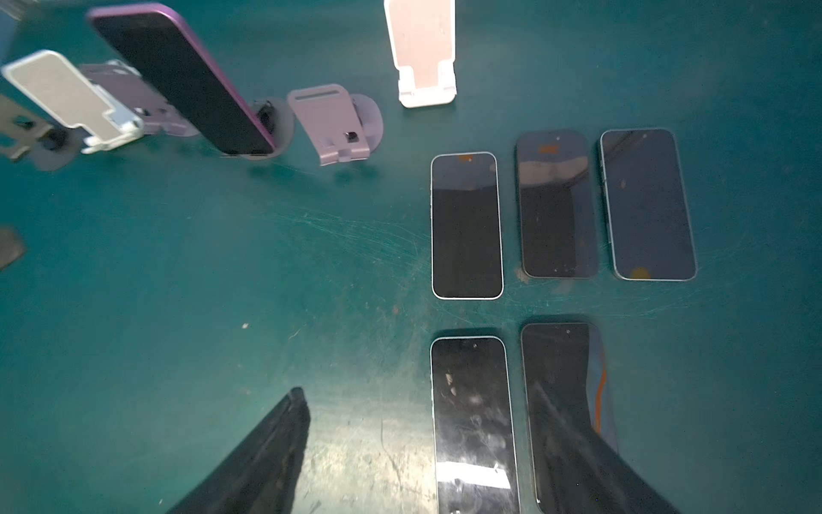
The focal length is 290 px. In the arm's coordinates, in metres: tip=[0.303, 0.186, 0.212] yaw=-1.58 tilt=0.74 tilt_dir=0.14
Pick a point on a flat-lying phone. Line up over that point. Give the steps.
Flat-lying phone: pixel (469, 368)
Where the gripper would land: (436, 346)
Offset right in the image ≈ 0.031 m
Offset up in the image ≈ -0.019 m
Image right, in the arm's axes = (cos(yaw), sin(yaw)) = (cos(-1.58), sin(-1.58)) = (-0.009, -1.000)
Image up, in the arm's axes = (-sin(yaw), cos(yaw)) = (1.000, -0.009)
Move = offset right × image right + offset up × image up = 0.031 × (-0.009, -1.000) + (-0.019) × (1.000, -0.009) = (-0.019, -0.031) m
Target = tip + move = (0.303, 0.186) + (-0.019, -0.031) = (0.284, 0.155) m
Distance to move = √((-0.019)² + (-0.031)²) = 0.036 m
Lined up before moving (within 0.02 m)? 0.036 ≥ 0.02, so no
